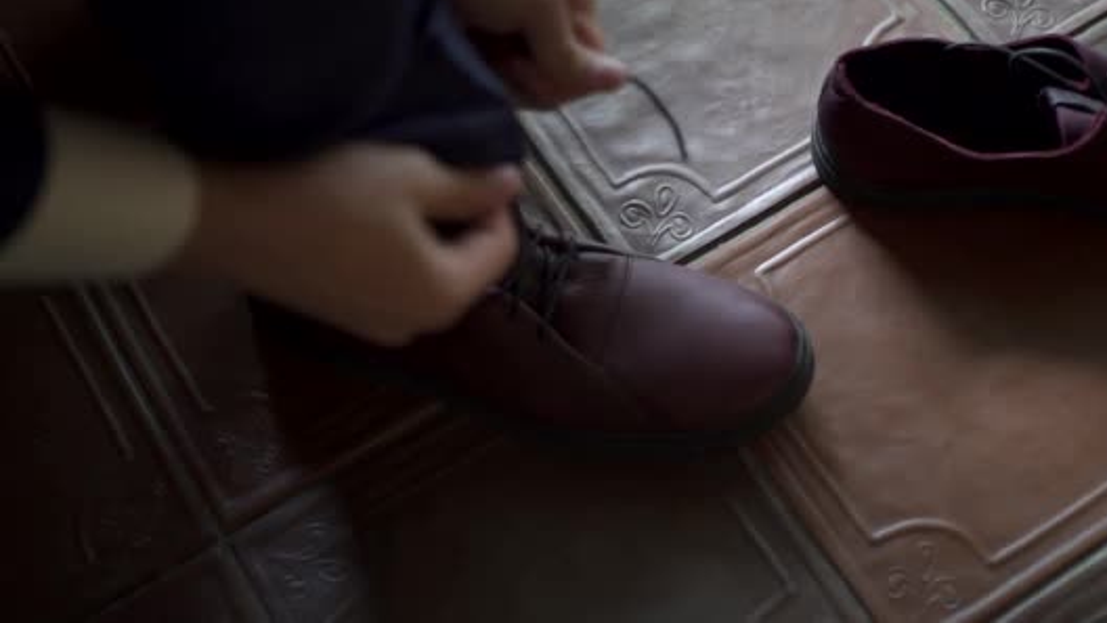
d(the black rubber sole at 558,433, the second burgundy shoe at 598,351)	0.043 metres
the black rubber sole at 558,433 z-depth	0.674 metres
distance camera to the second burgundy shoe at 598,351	0.664 metres
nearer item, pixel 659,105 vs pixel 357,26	pixel 357,26
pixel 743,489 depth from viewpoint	0.686 metres
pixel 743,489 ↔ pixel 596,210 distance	0.162 metres
